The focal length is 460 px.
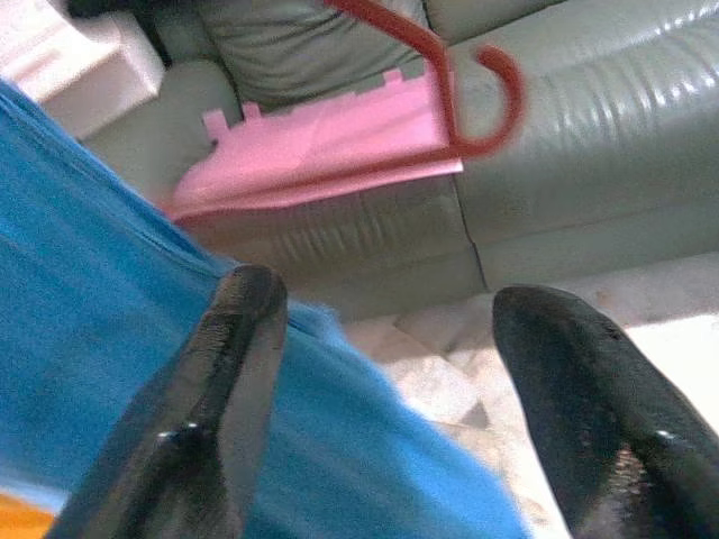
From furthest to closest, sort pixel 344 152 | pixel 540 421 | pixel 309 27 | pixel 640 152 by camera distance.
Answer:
pixel 309 27 > pixel 344 152 > pixel 640 152 > pixel 540 421

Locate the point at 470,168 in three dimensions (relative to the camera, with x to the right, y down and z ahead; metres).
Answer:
(0.163, -0.151, 0.674)

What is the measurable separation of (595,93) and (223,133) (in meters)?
0.78

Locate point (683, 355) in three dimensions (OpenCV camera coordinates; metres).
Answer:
(0.559, 0.148, 0.770)

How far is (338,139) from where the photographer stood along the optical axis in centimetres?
83.3

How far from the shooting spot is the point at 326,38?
3.467ft

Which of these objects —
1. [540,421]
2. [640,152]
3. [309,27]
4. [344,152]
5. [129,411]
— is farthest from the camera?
[309,27]

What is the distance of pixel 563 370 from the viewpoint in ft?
0.24

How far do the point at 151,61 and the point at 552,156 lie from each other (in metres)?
0.99

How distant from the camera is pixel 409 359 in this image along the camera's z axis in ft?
3.10

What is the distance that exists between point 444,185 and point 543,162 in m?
0.15

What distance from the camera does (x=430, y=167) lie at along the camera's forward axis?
673 millimetres

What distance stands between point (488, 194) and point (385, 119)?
0.26 m

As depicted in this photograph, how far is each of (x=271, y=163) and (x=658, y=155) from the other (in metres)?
0.63

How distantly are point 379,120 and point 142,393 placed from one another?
0.82 meters

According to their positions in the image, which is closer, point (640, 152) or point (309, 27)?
point (640, 152)

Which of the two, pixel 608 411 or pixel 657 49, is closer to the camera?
pixel 608 411

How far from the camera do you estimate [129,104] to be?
1.02 metres

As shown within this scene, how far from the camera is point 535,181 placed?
0.67m

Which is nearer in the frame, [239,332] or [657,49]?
[239,332]

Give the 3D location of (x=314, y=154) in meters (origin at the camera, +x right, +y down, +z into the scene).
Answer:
(-0.086, -0.211, 0.821)

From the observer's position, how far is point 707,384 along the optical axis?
73.0 cm

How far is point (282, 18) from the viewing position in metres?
1.06
